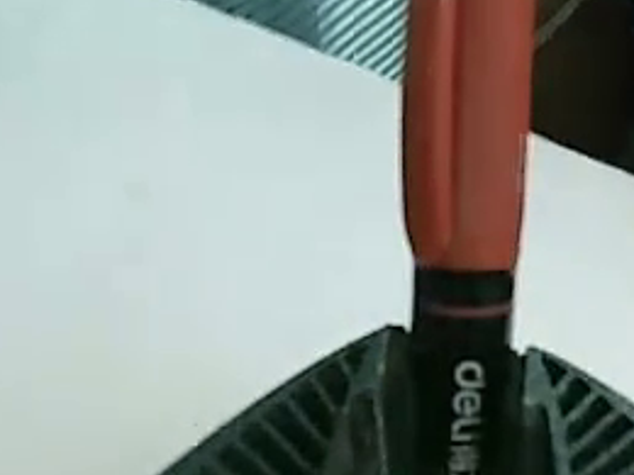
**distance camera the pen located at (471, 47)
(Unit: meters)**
Approx. 0.123 meters.

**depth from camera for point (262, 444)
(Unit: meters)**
Approx. 0.115 meters.

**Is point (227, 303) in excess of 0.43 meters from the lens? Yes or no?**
Yes.

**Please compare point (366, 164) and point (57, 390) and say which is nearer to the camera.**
Point (57, 390).

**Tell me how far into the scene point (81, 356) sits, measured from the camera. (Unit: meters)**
Approx. 0.558 meters.

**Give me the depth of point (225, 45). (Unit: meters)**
Approx. 0.730 meters.

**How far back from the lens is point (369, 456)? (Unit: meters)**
Approx. 0.121 meters.

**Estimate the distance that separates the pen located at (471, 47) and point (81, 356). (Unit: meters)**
Approx. 0.459 meters.

